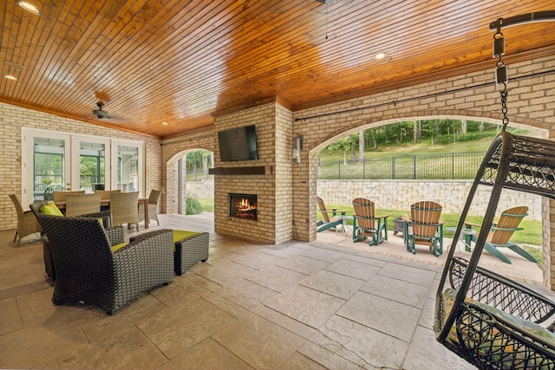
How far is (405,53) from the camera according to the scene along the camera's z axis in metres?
2.87

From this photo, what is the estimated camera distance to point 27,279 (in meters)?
2.78

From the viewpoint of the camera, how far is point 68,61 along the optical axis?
324 centimetres

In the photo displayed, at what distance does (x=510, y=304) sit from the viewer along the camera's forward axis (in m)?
1.62

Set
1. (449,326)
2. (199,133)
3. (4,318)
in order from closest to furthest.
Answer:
1. (449,326)
2. (4,318)
3. (199,133)

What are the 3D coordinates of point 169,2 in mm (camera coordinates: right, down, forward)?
(-1012, -1715, 2113)

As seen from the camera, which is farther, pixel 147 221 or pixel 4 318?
pixel 147 221

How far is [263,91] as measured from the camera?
164 inches

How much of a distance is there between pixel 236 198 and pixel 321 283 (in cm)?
296

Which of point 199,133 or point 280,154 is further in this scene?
point 199,133

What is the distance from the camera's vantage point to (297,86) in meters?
3.89

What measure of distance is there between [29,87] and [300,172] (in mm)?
5591

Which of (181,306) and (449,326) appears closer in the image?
(449,326)

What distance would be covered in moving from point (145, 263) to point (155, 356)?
1.02 metres

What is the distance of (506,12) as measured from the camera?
2174mm

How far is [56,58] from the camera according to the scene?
320 cm

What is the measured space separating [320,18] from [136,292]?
332cm

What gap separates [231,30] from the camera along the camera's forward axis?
8.13 feet

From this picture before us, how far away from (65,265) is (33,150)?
19.2 ft

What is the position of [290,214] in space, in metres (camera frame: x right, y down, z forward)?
(0.26, 0.62, 4.73)

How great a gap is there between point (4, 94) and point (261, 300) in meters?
7.18

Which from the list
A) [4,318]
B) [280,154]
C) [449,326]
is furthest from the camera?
[280,154]

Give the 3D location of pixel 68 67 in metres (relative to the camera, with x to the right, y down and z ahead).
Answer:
(-3.17, -1.79, 3.42)
